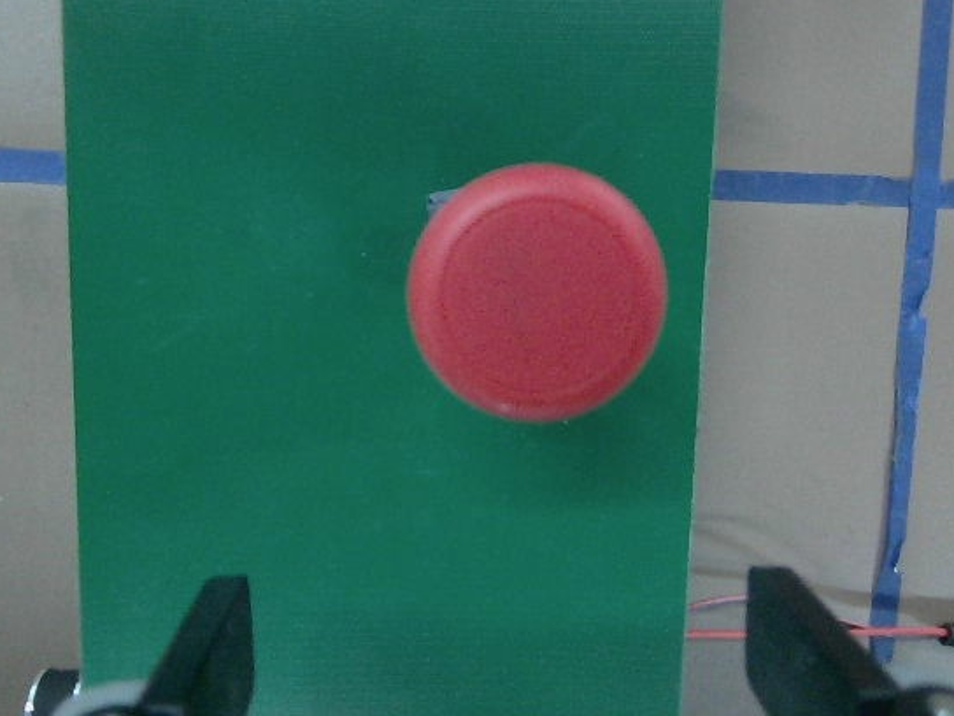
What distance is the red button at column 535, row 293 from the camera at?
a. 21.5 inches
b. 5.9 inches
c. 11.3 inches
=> b
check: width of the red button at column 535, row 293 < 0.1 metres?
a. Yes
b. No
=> a
